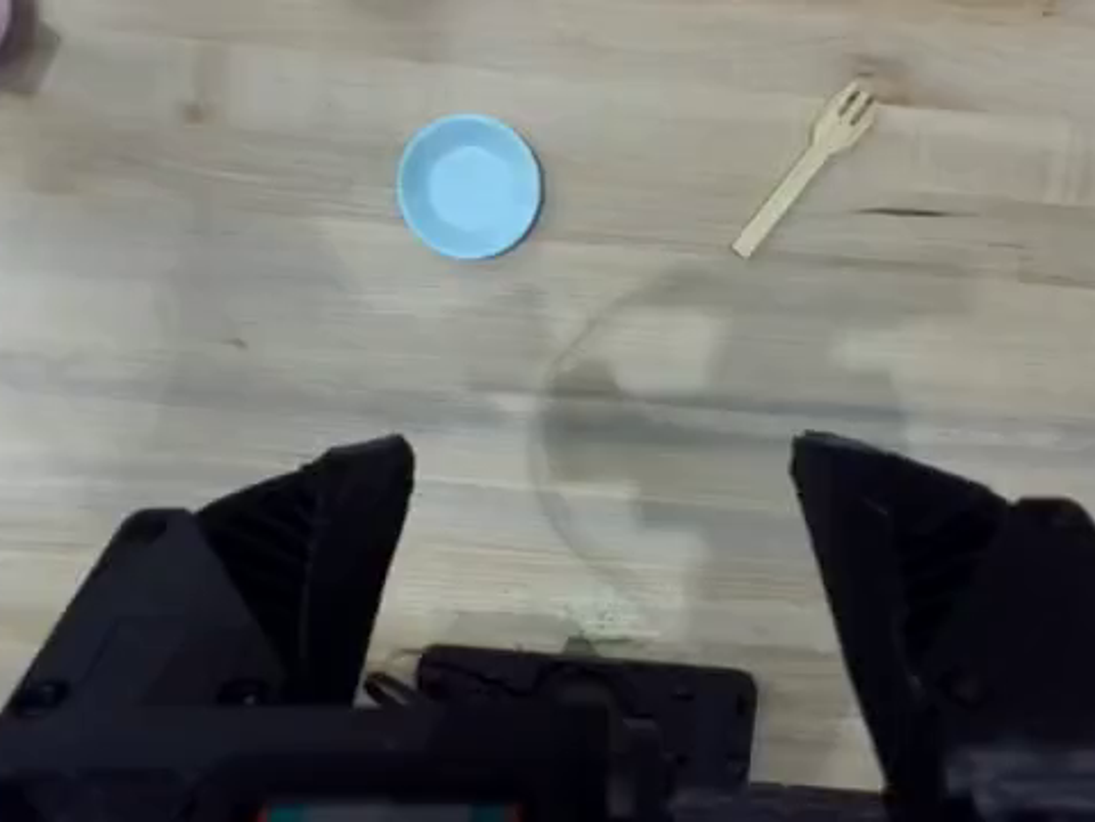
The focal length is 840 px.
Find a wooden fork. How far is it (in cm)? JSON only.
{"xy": [847, 117], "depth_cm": 46.2}
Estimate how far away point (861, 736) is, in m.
0.503
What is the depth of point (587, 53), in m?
0.462
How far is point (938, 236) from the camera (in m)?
0.472
